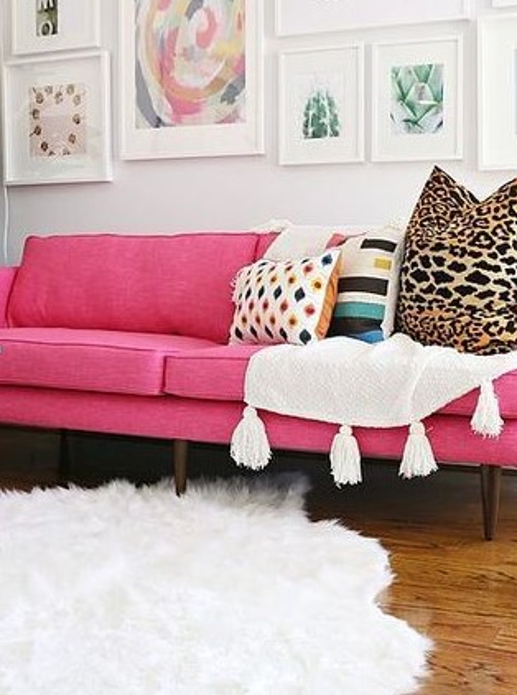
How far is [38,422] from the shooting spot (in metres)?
3.40

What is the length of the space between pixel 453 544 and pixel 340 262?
1.07 metres

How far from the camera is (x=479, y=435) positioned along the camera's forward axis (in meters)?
2.78

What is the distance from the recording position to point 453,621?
2.21m

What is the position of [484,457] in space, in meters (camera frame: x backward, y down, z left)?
(-2.79, 0.29, -0.60)

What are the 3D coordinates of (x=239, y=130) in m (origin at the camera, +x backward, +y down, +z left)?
(-4.22, -0.88, 0.08)

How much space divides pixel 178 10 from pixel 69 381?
184 centimetres

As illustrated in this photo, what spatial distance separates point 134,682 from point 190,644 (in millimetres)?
187

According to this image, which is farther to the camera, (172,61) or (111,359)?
(172,61)

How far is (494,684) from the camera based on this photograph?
1.90m

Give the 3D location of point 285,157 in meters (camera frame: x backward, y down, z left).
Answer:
(-4.14, -0.76, -0.11)

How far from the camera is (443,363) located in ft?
9.25

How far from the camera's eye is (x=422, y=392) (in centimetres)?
282

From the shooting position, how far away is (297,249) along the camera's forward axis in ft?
12.1

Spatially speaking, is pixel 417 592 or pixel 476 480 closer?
pixel 417 592

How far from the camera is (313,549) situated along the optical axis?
2.65 metres

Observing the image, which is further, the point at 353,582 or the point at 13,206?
the point at 13,206

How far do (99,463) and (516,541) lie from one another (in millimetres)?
1702

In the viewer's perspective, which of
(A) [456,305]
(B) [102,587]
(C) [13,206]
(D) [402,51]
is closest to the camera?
(B) [102,587]

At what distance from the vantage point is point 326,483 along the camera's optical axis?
3.50 m

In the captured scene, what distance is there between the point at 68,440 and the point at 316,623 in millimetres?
2042

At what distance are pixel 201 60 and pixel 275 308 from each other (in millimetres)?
1443

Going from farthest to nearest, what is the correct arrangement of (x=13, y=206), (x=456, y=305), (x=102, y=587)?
(x=13, y=206)
(x=456, y=305)
(x=102, y=587)
